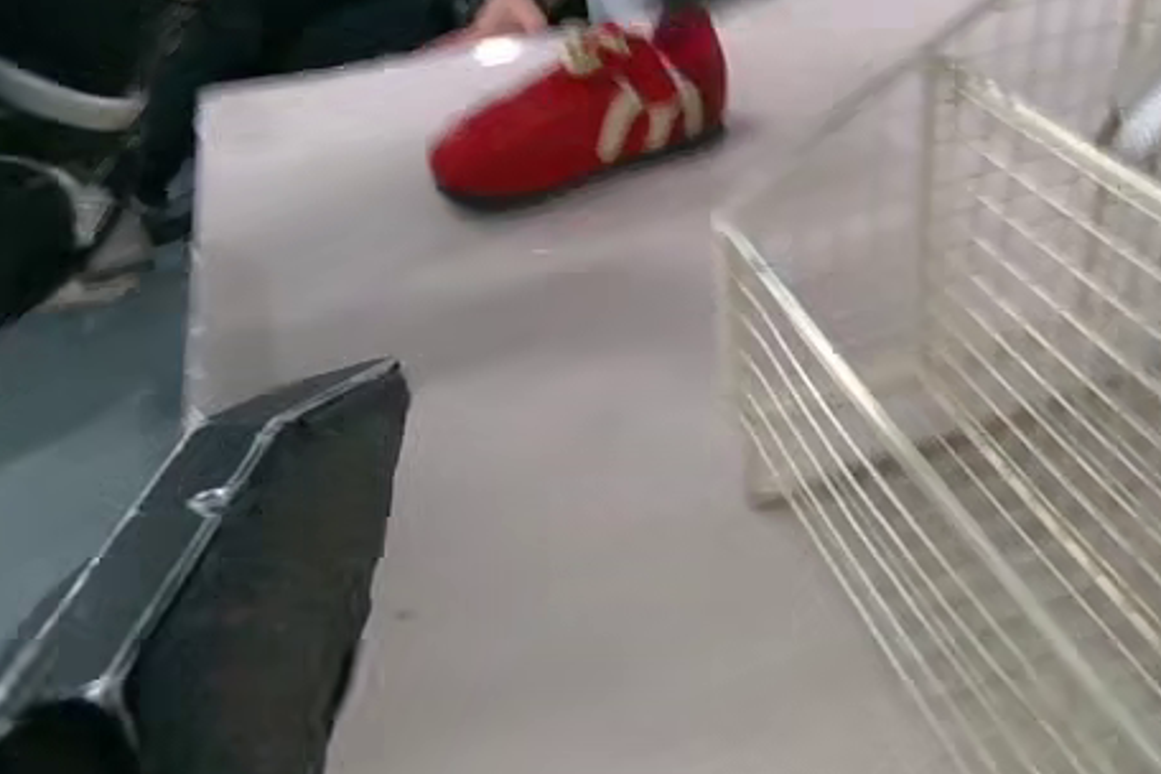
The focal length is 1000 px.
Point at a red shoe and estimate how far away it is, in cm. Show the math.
Pixel: (627, 100)
Edges: (430, 160), (725, 62)
Apparent span = sqrt((725 - 430)^2 + (160 - 62)^2) = 311 px
Physical span: about 15.3 cm
Depth = focal length * physical span / apparent span = 1000 * 15.3 / 311 = 49.2 cm
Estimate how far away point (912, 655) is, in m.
0.261
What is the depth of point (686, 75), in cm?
49.3
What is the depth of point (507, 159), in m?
0.474
